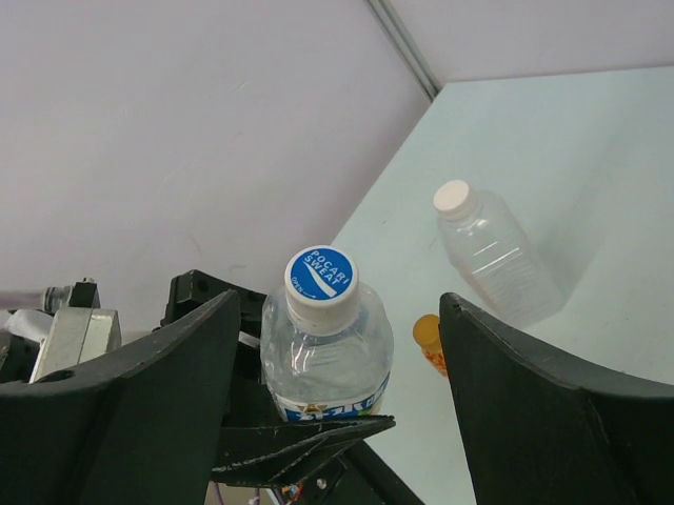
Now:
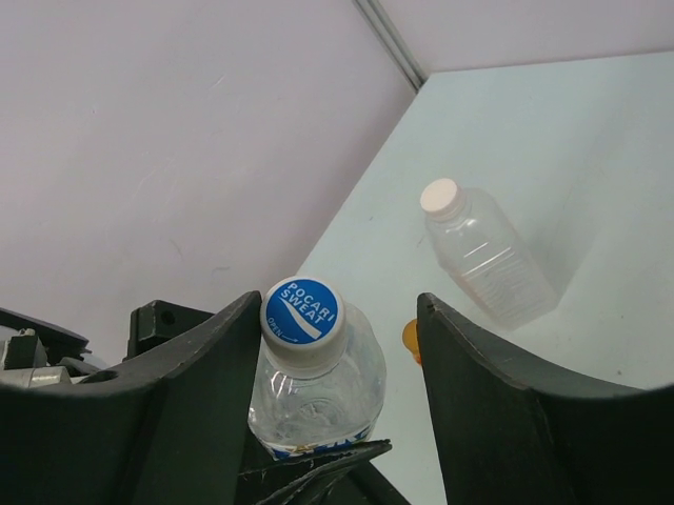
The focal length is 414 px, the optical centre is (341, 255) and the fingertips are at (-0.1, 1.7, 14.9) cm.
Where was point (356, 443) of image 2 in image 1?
[362, 414]
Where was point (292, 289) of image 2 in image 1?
[314, 256]
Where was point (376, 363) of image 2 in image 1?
[385, 338]
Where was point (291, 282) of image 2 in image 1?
[314, 250]
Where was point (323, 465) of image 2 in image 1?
[331, 430]
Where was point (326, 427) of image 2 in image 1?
[335, 388]
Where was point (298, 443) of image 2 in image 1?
[309, 401]
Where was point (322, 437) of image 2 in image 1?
[331, 397]
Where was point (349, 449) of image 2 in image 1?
[355, 419]
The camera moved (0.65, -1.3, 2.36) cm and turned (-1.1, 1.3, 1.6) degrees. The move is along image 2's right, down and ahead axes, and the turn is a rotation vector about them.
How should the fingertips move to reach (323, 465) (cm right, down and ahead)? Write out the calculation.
Match in image 1: (331, 430)
Lens distortion: small
Corrected for the turn = (331, 430) rotated by (1.1, -1.3, -1.6) degrees = (326, 421)
Disparity in y = 421 - 465 = -44 px
Pixels from centre = 421 - 255 = 166 px
Depth = (focal length * move down - pixels from centre * move ahead) / disparity = (414 * (-1.3) - 166 * 2.36) / (-44) = (-538.2 - 391.76) / (-44) = -929.96 / (-44) = 21.1 cm
Right of the camera = (x - centre x) * depth / focal length = (323 - 341) * 21.1 / 414 = -0.9 cm
Down from the camera = (y - centre y) * depth / focal length = (465 - 255) * 21.1 / 414 = 10.7 cm
From the fingertips = (right, down, depth) - fingertips = (-0.9, 10.7, 21.1) - (-0.1, 1.7, 14.9) = (-0.8, 9.0, 6.2) cm
If I closed now, would that point be between the fingertips? no
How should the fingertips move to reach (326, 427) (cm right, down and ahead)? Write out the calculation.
Match in image 1: (335, 388)
Lens distortion: small
Corrected for the turn = (335, 388) rotated by (1.1, -1.3, -1.6) degrees = (329, 380)
Disparity in y = 380 - 427 = -47 px
Pixels from centre = 380 - 255 = 125 px
Depth = (focal length * move down - pixels from centre * move ahead) / disparity = (414 * (-1.3) - 125 * 2.36) / (-47) = (-538.2 - 295) / (-47) = -833.2 / (-47) = 17.7 cm
Right of the camera = (x - centre x) * depth / focal length = (326 - 341) * 17.7 / 414 = -0.6 cm
Down from the camera = (y - centre y) * depth / focal length = (427 - 255) * 17.7 / 414 = 7.4 cm
From the fingertips = (right, down, depth) - fingertips = (-0.6, 7.4, 17.7) - (-0.1, 1.7, 14.9) = (-0.5, 5.7, 2.8) cm
If I closed now, would that point be between the fingertips? no
